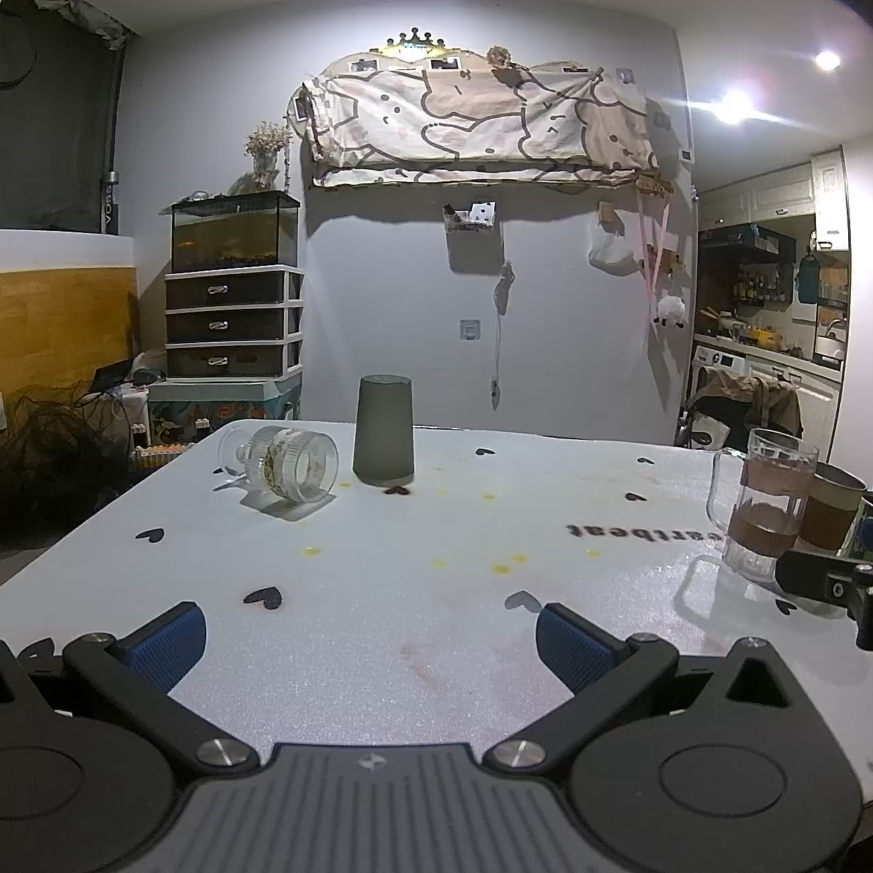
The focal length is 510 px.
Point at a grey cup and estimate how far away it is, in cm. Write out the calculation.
Location: (384, 430)
Endpoints: (354, 432), (413, 432)
Apparent size = 413 - 354 = 59 px
Real size: about 7.0 cm
Distance from the camera = focal length * real size / apparent size = 510 * 7.0 / 59 = 60.5 cm
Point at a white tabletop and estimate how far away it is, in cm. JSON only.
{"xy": [373, 605], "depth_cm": 36.1}
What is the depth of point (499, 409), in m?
1.369
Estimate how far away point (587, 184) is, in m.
1.073
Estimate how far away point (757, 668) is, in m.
0.071
